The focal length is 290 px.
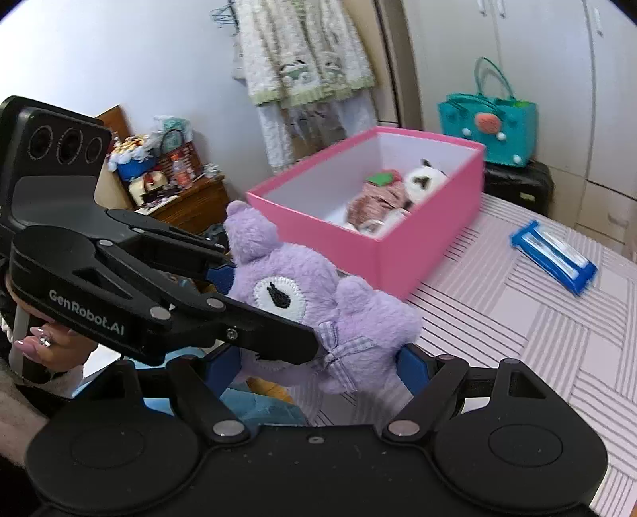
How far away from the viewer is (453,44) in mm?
733

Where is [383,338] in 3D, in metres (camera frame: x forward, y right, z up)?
(0.127, 0.030, -0.027)

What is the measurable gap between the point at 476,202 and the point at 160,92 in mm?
1585

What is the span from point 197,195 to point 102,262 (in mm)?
1291

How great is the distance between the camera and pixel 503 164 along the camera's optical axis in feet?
2.509

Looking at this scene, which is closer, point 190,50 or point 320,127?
point 190,50

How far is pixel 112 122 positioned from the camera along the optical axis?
1.095 m

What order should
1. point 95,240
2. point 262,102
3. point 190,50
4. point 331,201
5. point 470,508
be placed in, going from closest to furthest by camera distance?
point 470,508 < point 95,240 < point 331,201 < point 262,102 < point 190,50

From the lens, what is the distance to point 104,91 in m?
1.000

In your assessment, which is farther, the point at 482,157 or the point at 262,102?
the point at 262,102

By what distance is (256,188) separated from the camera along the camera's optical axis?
14.43 inches

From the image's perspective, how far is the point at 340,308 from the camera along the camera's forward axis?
13.8 cm

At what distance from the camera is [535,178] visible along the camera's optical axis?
0.701 m

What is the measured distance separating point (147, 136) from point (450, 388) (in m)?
1.561

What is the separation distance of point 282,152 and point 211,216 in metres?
0.457

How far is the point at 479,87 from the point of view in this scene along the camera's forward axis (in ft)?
2.508

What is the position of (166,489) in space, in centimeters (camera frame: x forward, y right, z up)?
(3.5, -2.5, -3.5)

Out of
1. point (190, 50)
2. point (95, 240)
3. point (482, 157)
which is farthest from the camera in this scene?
point (190, 50)

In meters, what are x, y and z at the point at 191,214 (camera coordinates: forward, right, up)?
(1.277, -0.572, 0.286)

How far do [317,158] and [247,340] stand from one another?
0.363 meters

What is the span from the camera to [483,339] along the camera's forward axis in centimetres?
26.2

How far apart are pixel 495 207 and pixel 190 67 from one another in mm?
1615

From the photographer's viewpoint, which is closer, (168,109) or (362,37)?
(362,37)
